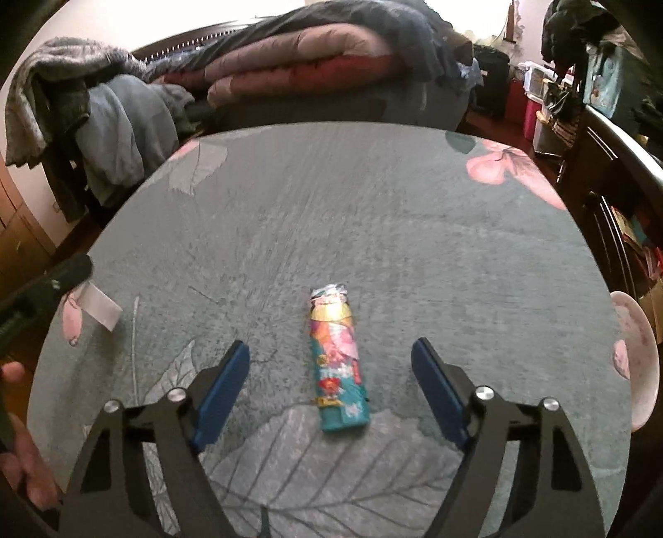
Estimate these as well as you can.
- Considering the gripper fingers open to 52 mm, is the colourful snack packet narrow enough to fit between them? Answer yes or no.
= Yes
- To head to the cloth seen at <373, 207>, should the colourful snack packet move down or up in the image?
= up
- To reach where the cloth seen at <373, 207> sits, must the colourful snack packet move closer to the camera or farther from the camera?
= farther
